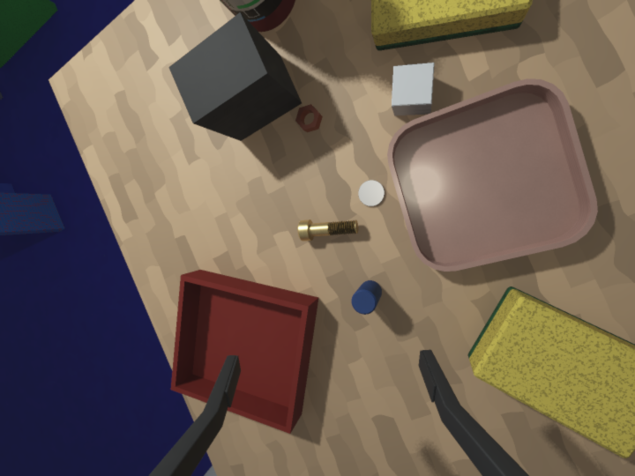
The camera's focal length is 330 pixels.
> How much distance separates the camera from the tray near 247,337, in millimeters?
274 millimetres
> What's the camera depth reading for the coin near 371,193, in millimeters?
234 millimetres
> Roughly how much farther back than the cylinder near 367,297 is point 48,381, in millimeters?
1511 millimetres
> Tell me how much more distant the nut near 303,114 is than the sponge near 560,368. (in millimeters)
57 millimetres
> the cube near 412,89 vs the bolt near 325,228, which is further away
the bolt
